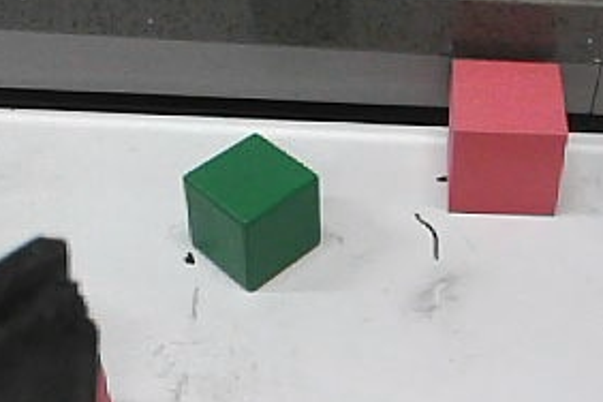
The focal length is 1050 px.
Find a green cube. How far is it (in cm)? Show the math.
Pixel: (249, 199)
Opposite edges: (199, 247), (309, 169)
Size in the image = √((309 - 199)² + (247 - 169)²) = 135 px
Real size ≈ 7.0 cm
Depth = focal length · real size / size in the image = 1050 · 7.0 / 135 = 54.4 cm
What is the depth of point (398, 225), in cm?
56.0
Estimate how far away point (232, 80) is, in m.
0.617
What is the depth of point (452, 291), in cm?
52.7
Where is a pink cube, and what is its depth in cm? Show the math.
Pixel: (509, 131)
Opposite edges: (508, 63), (508, 212)
Size in the image = 212 - 63 = 149 px
Real size ≈ 8.1 cm
Depth = focal length · real size / size in the image = 1050 · 8.1 / 149 = 57.1 cm
